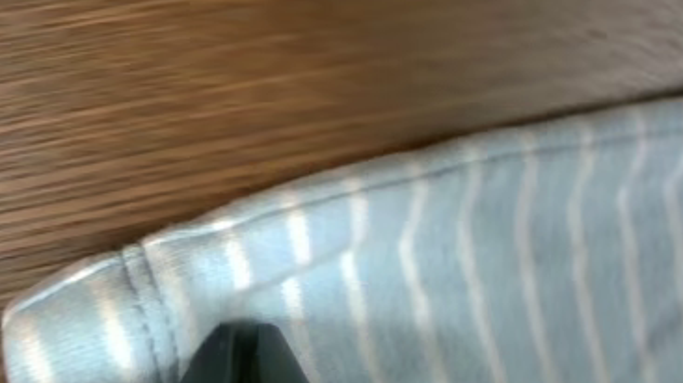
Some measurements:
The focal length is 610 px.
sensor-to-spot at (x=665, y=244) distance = 12.2 cm
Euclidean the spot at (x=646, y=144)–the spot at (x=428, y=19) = 4.6 cm
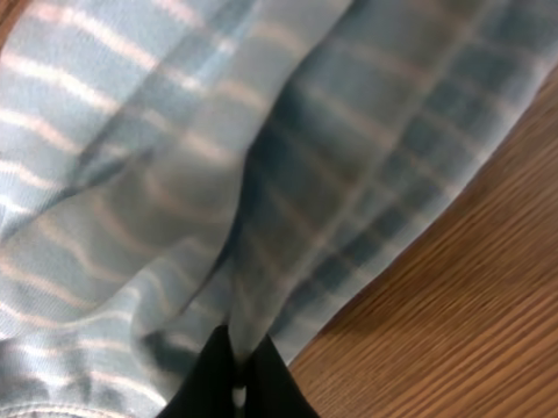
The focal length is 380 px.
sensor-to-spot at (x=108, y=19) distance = 6.1 cm
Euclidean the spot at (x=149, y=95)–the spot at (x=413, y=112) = 5.8 cm
